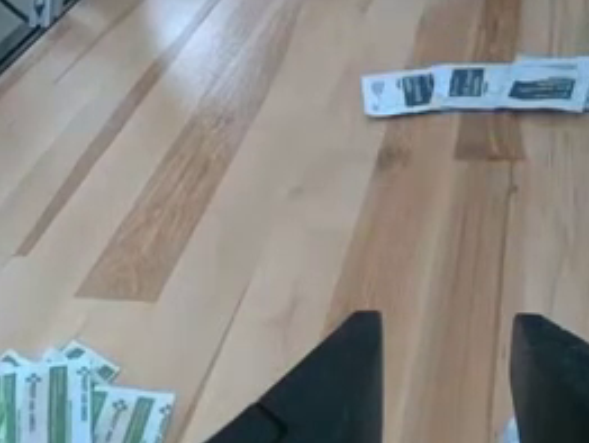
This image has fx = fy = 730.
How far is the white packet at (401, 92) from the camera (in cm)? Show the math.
Real span: about 4.4 cm
Edge pixels: (365, 96), (434, 89)
Apparent span = sqrt((434 - 365)^2 + (96 - 89)^2) = 69 px
Distance from the camera = focal length * real span / apparent span = 730 * 4.4 / 69 = 46.6 cm
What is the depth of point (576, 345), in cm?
9.3
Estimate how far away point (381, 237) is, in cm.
36.4
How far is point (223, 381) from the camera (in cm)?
31.1
